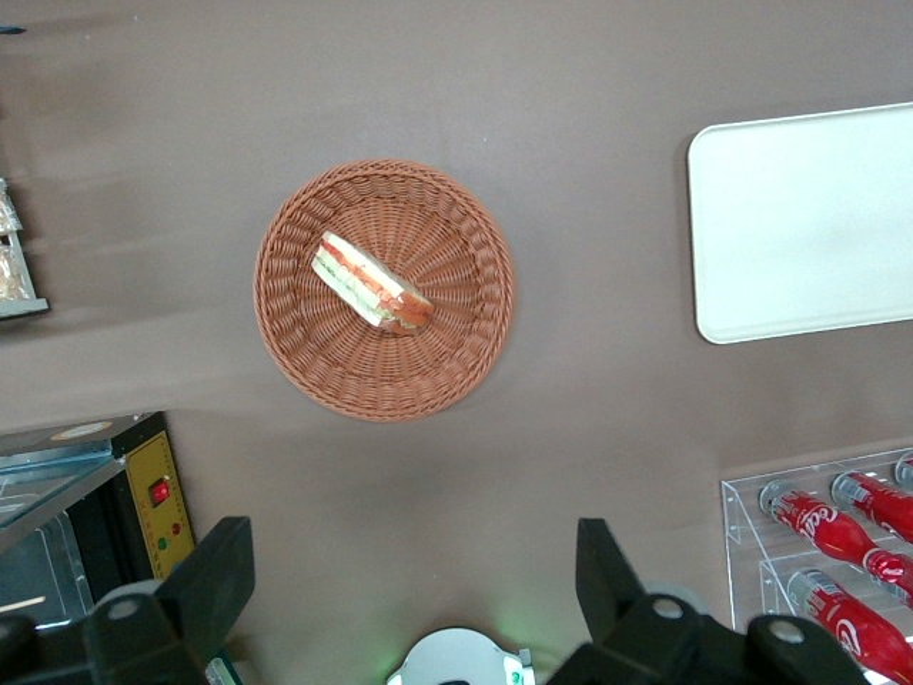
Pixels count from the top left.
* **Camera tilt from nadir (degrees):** 9 degrees
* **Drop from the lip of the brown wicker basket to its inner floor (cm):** 4.3 cm
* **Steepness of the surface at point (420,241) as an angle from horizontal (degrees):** 0 degrees
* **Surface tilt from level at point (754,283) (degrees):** 0 degrees
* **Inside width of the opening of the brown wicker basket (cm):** 27.6 cm
